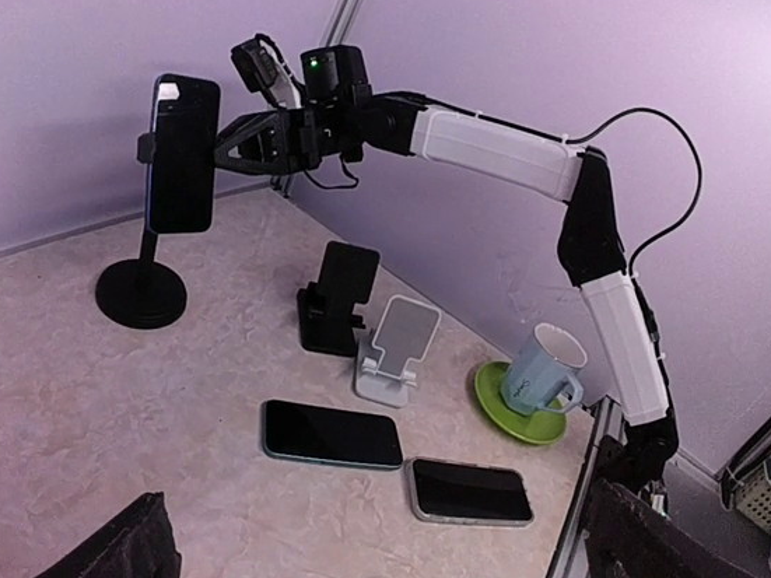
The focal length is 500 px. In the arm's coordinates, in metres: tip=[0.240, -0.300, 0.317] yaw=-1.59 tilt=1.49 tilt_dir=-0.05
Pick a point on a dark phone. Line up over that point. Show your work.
Dark phone: pixel (185, 101)
Going straight down, the gripper lands: below the image
Offset right in the image ≈ -0.167 m
Offset up in the image ≈ 0.379 m
Image right, in the arm's axes = (cos(yaw), sin(yaw)) = (cos(-1.59), sin(-1.59)) = (-0.019, -1.000)
Image up, in the arm's axes = (-sin(yaw), cos(yaw)) = (1.000, -0.019)
Move = offset right × image right + offset up × image up = -0.167 × (-0.019, -1.000) + 0.379 × (1.000, -0.019) = (0.382, 0.160) m
Goal = tip + move = (0.240, -0.300) + (0.382, 0.160) = (0.622, -0.140) m
Length of the move = √(0.382² + 0.160²) = 0.414 m
Already lined up (within 0.02 m)? 0.414 ≥ 0.02, so no
